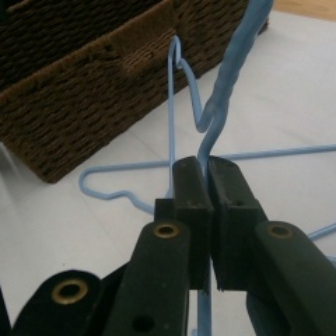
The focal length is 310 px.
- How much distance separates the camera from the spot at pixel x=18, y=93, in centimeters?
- about 28.1 centimeters
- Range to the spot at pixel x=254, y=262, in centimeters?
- about 7.4 centimeters
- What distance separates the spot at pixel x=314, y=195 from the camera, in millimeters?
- about 249 millimeters
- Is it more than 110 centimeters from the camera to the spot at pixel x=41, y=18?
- nope
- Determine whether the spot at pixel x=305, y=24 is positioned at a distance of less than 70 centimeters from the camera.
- yep
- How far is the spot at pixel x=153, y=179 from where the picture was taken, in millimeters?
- about 315 millimeters
